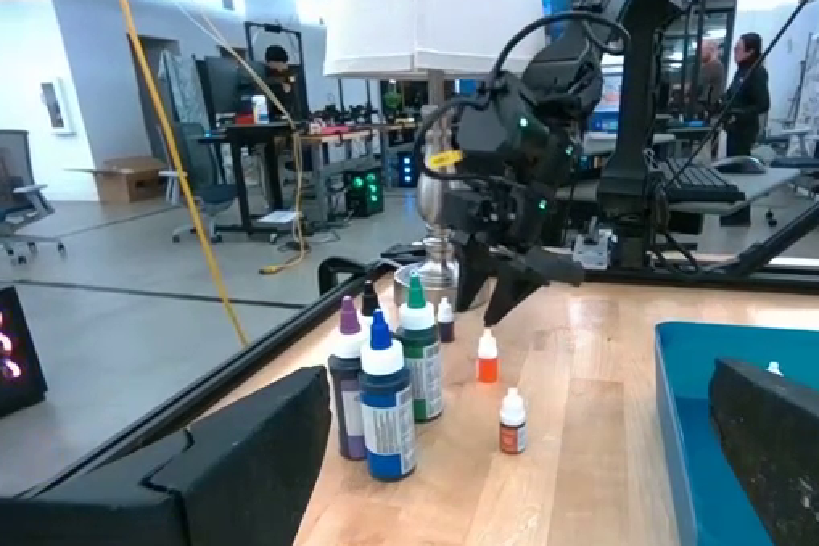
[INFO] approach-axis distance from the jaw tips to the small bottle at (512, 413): 9.1 inches
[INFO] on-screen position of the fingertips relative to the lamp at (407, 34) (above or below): below
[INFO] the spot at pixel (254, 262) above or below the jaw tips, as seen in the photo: above
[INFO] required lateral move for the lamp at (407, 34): left
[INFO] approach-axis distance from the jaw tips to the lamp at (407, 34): 16.6 inches
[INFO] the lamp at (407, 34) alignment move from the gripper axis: 2.6 inches left, 4.2 inches up
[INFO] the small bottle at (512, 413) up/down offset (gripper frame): 6.5 inches down
